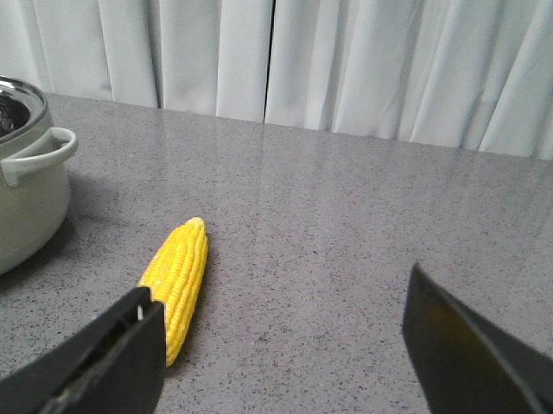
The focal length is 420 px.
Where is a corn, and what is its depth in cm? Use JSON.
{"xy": [174, 273], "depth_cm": 35.6}
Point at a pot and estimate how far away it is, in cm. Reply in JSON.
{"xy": [35, 148], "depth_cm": 37.0}
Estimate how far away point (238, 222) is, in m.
0.509
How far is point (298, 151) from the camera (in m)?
0.696
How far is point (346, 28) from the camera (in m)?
0.693
